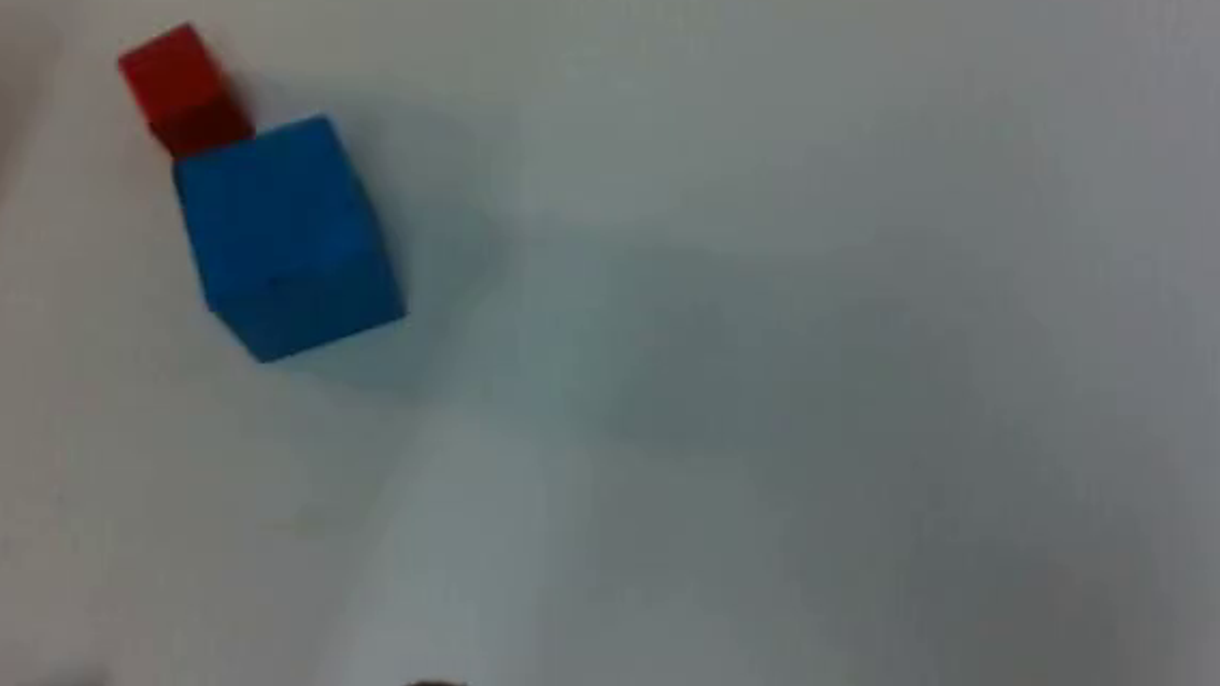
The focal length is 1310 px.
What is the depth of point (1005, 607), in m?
0.357
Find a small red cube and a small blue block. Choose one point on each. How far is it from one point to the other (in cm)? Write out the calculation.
Small red cube: pixel (183, 95), depth ≈ 40.9 cm
Small blue block: pixel (295, 267), depth ≈ 36.0 cm
Difference in the image plane ≈ 7.3 cm
Depth difference = 40.9 − 36.0 = 4.9 cm
Total distance = √(difference in the image plane² + depth difference²) = √(7.3² + 4.9²) = 8.8 cm
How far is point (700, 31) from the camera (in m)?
0.429
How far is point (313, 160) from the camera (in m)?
0.370
